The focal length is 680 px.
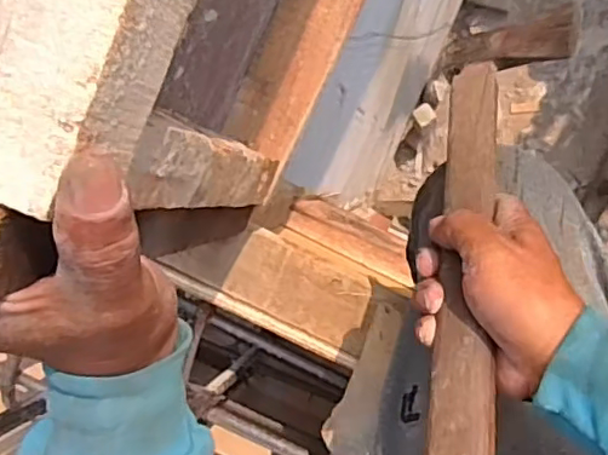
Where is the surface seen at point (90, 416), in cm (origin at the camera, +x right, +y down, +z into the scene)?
(-8.1, 7.3, 26.8)

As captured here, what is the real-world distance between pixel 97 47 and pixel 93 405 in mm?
141

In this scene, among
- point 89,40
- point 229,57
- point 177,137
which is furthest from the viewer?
point 229,57

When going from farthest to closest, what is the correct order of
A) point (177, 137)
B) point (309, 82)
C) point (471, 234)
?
point (309, 82), point (471, 234), point (177, 137)

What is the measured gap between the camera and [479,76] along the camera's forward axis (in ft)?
1.518

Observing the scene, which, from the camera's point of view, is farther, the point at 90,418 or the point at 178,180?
the point at 178,180

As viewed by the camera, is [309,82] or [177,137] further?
[309,82]

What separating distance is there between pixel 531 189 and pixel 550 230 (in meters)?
0.030

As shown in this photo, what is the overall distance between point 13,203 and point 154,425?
11.9 cm

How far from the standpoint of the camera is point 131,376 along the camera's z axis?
0.267 metres

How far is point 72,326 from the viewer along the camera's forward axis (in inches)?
9.02

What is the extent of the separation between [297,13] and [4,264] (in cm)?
35.4

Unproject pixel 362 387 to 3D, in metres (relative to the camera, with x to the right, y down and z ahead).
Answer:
(0.047, 0.127, 0.533)

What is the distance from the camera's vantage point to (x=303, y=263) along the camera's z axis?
55.2 cm

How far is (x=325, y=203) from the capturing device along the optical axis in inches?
36.10

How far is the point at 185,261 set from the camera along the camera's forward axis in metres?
0.565

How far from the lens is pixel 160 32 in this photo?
8.16 inches

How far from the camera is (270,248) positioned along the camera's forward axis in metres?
0.556

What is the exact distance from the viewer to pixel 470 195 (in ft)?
1.283

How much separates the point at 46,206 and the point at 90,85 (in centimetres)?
3.5

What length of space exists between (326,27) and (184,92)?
0.145 metres

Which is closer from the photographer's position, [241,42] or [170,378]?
[170,378]

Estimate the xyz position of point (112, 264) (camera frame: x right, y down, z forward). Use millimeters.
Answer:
(-55, 11, 205)
